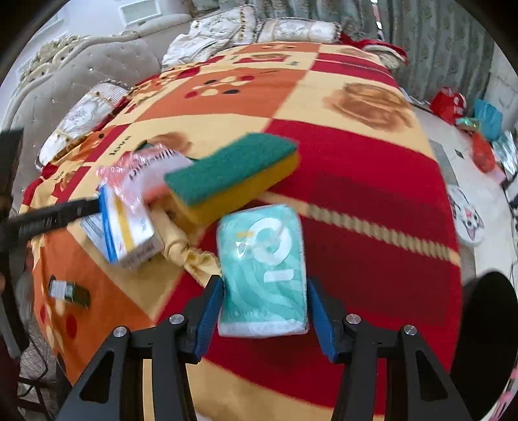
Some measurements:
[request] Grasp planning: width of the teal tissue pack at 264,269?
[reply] Around 1.9 inches.
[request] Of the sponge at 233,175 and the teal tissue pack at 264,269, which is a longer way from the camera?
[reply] The sponge.
